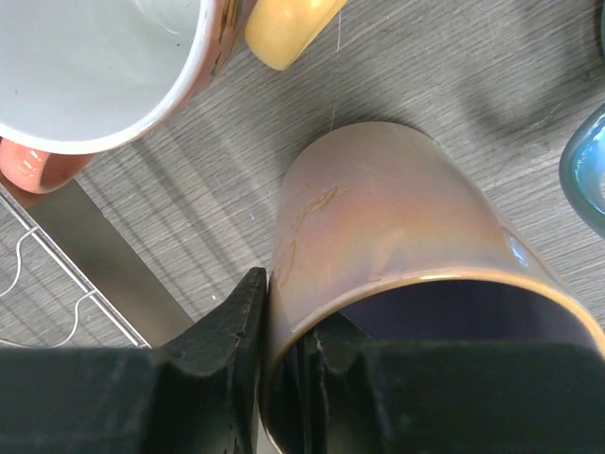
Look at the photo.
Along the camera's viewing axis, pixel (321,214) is 12 cm out.
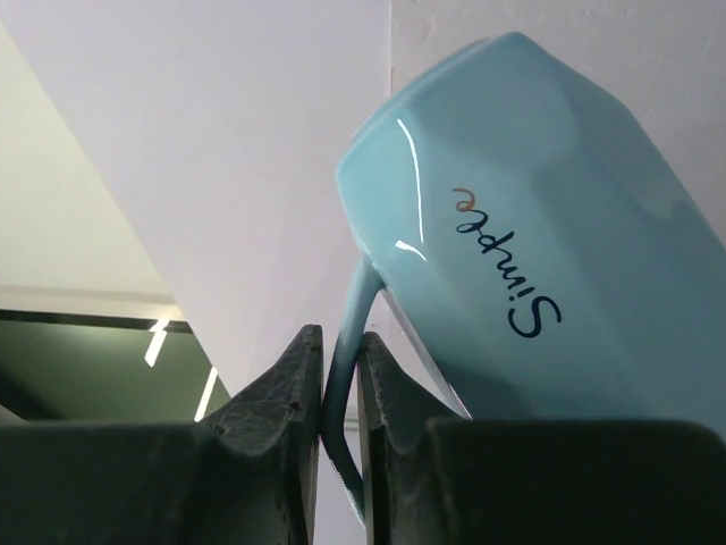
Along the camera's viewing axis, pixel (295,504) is 7 cm out.
